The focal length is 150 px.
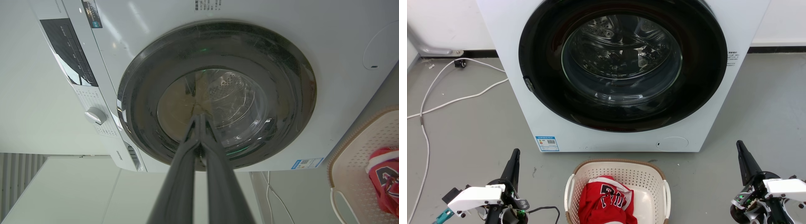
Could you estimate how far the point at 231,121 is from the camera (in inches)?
20.33

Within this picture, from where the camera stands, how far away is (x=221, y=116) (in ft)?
1.660

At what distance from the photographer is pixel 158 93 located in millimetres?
358
